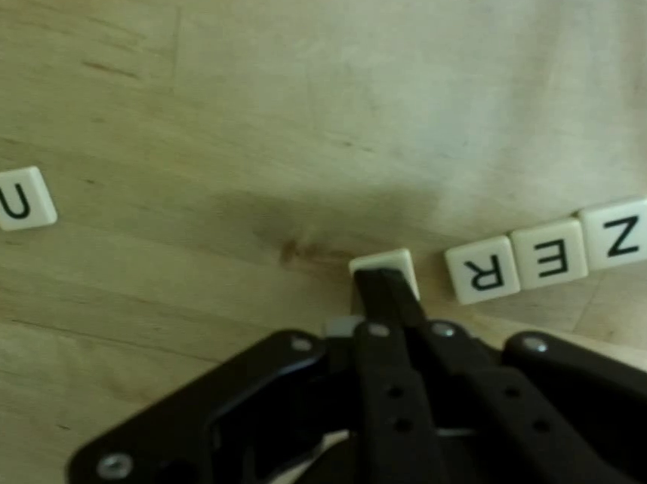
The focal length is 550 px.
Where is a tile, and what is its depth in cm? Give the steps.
Location: (480, 261)
Opposite edges: (451, 278), (515, 263)
Size in pixels = √((515 - 451)² + (278 - 263)²) = 66 px
Real size ≈ 1.9 cm
Depth = focal length · real size / size in pixels = 550 · 1.9 / 66 = 15.8 cm
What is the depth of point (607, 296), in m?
0.17
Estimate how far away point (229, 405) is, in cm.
9.9
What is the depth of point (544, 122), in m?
0.15
